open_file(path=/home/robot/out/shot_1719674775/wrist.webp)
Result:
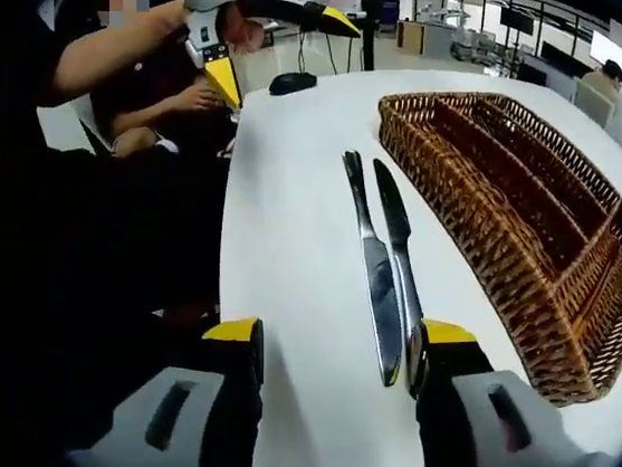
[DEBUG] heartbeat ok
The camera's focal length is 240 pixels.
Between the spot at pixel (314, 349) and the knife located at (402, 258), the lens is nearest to the spot at pixel (314, 349).
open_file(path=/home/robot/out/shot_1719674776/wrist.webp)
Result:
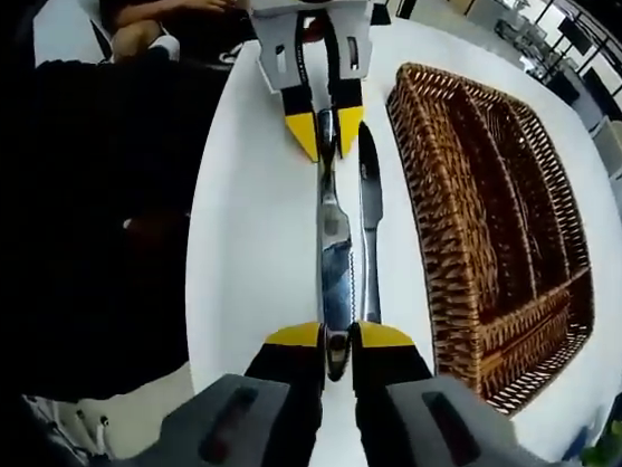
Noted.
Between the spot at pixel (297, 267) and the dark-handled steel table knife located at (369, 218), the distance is 6.9 cm.
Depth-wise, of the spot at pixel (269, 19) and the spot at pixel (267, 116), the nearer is the spot at pixel (269, 19).
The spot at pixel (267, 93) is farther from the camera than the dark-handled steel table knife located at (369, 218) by 3.4 cm.
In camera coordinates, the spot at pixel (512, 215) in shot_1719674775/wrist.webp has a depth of 15.9 cm.
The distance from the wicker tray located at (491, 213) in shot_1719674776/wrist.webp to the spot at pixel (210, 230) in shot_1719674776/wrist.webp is 25.4 cm.
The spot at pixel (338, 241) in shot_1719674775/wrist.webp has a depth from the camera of 18.4 cm.
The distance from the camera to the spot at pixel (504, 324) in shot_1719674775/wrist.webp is 11.5 cm.
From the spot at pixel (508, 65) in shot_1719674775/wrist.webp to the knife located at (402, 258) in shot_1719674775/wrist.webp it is 502.8 cm.
